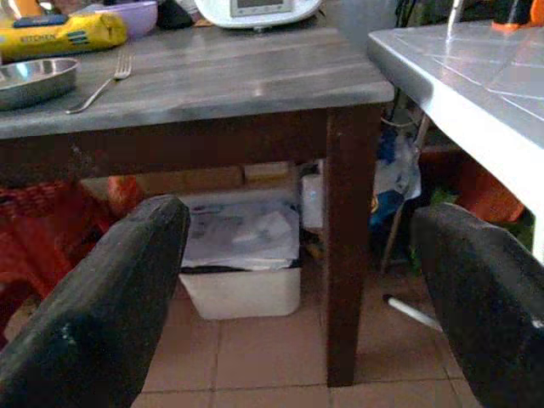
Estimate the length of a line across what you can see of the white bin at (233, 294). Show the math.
Actual span ≈ 29.8 cm
Opposite edges: (191, 297), (299, 291)
Span in pixels = √((299 − 191)² + (297 − 291)²) = 108 px
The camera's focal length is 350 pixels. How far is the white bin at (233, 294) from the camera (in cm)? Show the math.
Distance = focal length × actual span / span in pixels = 350 × 29.8 / 108 = 96.6 cm
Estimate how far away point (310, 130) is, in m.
0.399
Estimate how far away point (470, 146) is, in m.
0.322
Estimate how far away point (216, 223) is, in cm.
94.7
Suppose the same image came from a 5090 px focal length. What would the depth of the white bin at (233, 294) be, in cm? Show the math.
Distance = focal length × actual span / span in pixels = 5090 × 29.8 / 108 = 1404.5 cm
